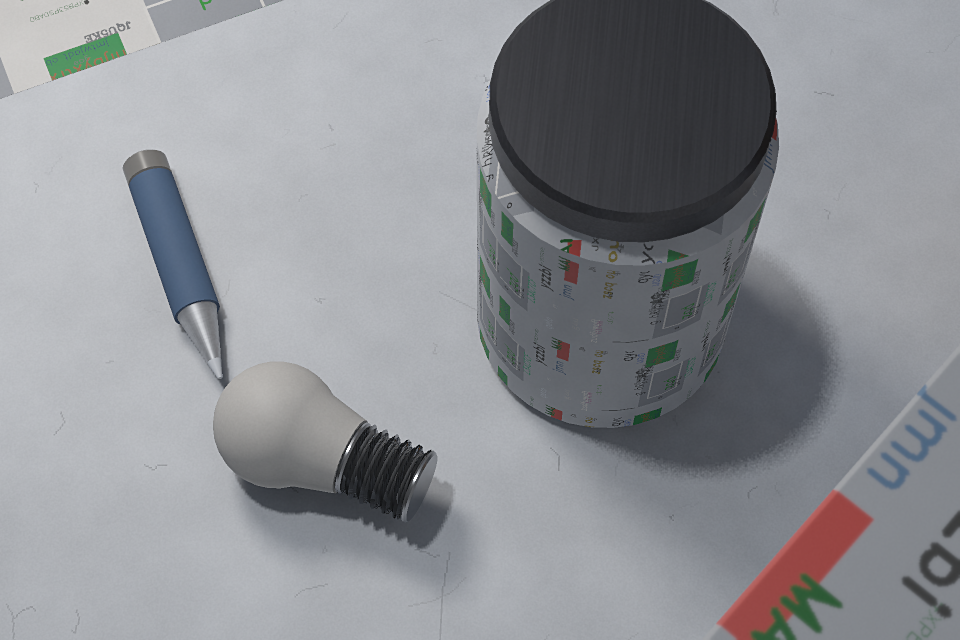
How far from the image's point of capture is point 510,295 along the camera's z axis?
53.0cm

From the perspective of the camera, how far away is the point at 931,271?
0.62 meters

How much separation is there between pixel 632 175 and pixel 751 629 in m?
0.24

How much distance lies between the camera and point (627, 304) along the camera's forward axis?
501mm

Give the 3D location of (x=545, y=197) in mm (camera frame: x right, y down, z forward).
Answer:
(18, -33, 470)

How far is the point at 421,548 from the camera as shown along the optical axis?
573mm

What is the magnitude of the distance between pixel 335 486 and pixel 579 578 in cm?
8.6

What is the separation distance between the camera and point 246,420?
0.55 m

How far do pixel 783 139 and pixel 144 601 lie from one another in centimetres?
28.6

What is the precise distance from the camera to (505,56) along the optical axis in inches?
19.14

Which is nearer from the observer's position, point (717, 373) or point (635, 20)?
point (635, 20)

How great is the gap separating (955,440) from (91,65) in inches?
18.67

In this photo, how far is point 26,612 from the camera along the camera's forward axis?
56.3 cm

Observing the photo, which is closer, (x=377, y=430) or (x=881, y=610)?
(x=881, y=610)

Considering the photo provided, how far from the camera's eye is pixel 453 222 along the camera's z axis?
628mm

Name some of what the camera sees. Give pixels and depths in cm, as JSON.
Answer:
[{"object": "bulb", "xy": [315, 441], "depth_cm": 55.2}]

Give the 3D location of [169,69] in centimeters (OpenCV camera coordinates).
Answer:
(-11.9, -9.6, 65.7)
